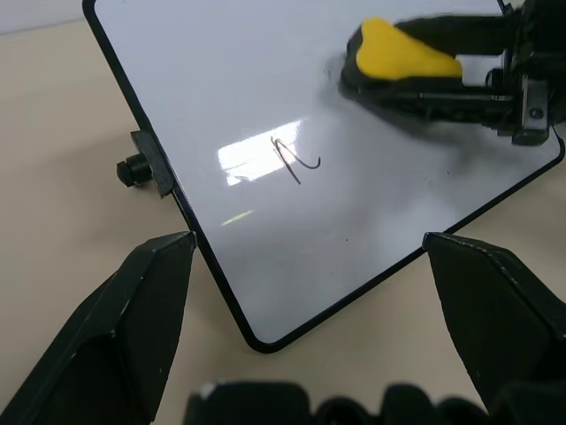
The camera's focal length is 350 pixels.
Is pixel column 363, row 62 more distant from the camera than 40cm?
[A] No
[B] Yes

[A] No

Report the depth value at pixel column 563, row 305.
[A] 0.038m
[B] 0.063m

[B] 0.063m

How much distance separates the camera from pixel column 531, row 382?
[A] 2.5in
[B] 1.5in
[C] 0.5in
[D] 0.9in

[A] 2.5in

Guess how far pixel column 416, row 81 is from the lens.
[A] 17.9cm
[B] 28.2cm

[A] 17.9cm

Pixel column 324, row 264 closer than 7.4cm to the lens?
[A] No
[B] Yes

[A] No

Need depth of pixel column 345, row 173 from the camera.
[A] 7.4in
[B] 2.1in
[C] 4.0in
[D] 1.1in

[A] 7.4in

